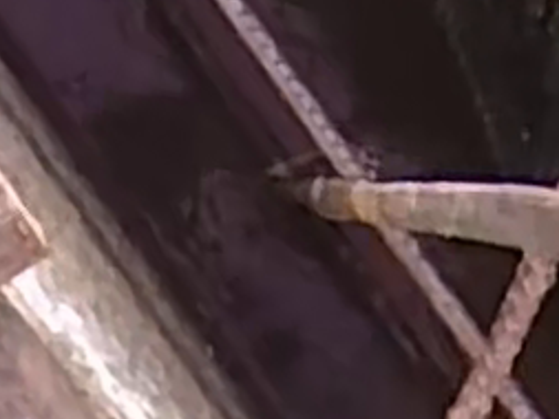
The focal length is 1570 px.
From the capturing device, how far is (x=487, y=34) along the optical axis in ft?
2.57

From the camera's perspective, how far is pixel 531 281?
46.6cm

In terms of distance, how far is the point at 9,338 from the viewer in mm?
378

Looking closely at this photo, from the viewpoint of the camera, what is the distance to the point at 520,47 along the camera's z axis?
2.553 ft

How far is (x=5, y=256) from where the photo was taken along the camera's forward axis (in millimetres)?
341
